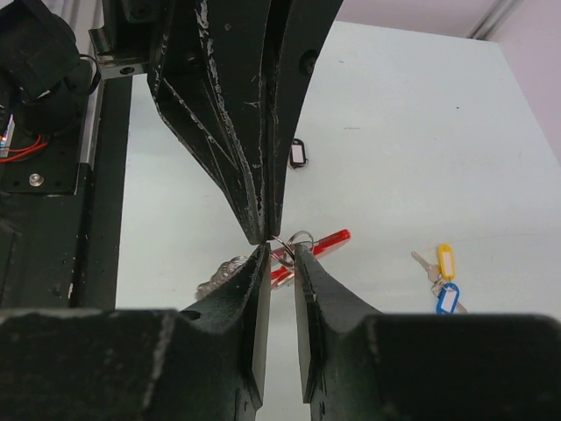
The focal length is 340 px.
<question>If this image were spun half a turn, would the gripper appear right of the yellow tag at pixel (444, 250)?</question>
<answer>yes</answer>
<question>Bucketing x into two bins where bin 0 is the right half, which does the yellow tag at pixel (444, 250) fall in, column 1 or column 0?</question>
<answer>column 0</answer>
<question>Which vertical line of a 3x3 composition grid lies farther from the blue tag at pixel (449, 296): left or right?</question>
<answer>left</answer>
